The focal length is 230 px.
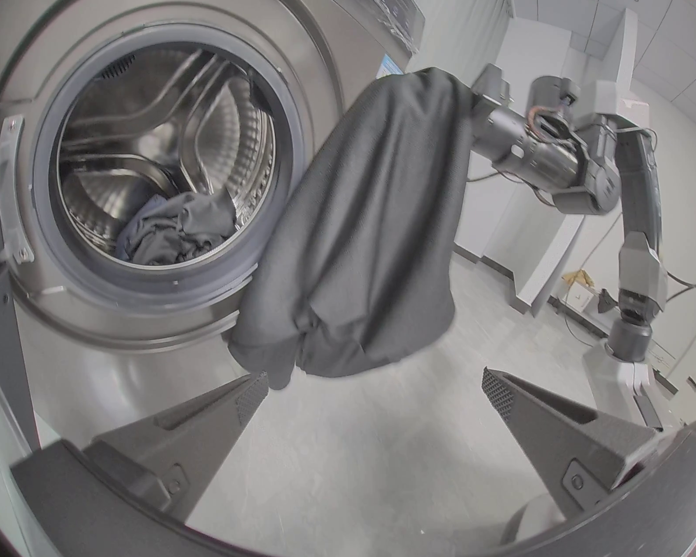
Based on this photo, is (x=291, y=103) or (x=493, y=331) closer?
(x=291, y=103)

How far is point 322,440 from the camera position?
46.7cm

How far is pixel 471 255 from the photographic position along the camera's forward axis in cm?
224.4

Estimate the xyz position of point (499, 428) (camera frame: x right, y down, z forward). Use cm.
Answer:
(48.8, 51.7, 58.6)

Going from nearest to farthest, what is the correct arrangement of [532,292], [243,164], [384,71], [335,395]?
[384,71] → [243,164] → [335,395] → [532,292]

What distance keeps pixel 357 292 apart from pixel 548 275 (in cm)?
179.4

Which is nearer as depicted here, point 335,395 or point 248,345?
point 248,345

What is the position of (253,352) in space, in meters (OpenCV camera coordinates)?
(-0.143, 0.111, 0.327)

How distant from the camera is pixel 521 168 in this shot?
172 millimetres

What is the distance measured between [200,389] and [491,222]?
2.566 m

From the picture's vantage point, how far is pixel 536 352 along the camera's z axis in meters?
1.073

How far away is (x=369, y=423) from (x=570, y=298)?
8.275ft

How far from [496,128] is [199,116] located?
524 millimetres

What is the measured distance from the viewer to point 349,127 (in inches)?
6.92

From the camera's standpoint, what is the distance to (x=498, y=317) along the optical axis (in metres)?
1.317

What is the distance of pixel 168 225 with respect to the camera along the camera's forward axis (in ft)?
1.055

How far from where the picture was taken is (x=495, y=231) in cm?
214.7

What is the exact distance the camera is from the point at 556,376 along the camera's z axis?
36.14 inches

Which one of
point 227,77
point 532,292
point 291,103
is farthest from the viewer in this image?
point 532,292

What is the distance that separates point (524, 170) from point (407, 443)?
24.85 inches

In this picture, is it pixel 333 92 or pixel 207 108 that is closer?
pixel 333 92

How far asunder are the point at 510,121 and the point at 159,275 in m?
0.469

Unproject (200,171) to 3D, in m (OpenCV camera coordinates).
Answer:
(-0.332, -0.228, 0.428)
